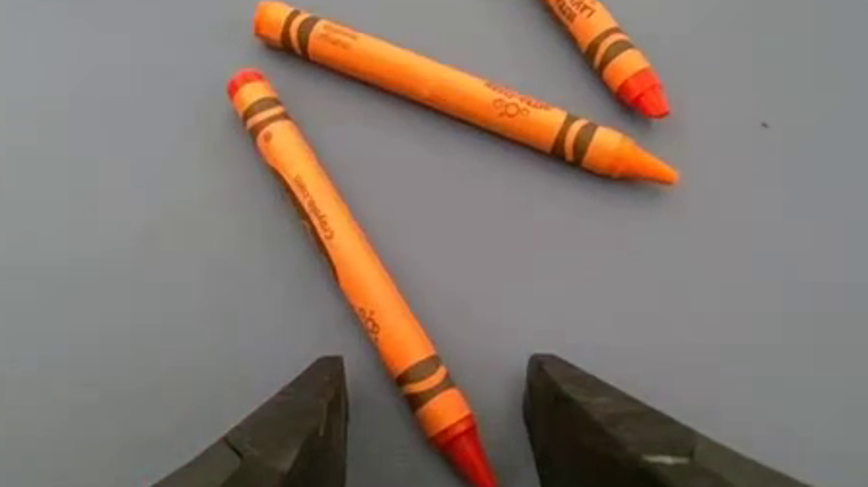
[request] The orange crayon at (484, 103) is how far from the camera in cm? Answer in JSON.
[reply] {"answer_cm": 12.5}
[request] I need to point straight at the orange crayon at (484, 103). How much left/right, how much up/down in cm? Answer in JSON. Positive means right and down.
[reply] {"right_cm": 1.0, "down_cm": -4.6}
